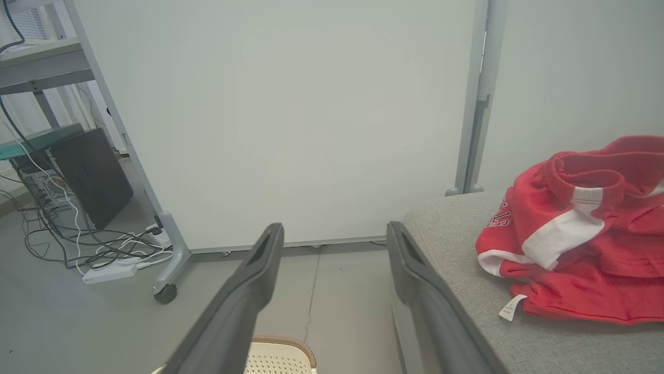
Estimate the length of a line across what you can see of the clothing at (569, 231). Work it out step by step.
True size ~ 16.2 cm
Edges: (569, 151), (569, 318)
Size in pixels = 318 - 151 = 167 px
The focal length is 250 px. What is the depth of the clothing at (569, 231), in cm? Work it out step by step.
Distance from the camera = focal length * true size / size in pixels = 250 * 16.2 / 167 = 24.3 cm
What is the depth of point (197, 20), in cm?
58.8
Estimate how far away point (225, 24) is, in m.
0.592
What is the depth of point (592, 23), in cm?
56.2
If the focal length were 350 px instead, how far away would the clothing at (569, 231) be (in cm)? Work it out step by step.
Distance from the camera = focal length * true size / size in pixels = 350 * 16.2 / 167 = 34.0 cm
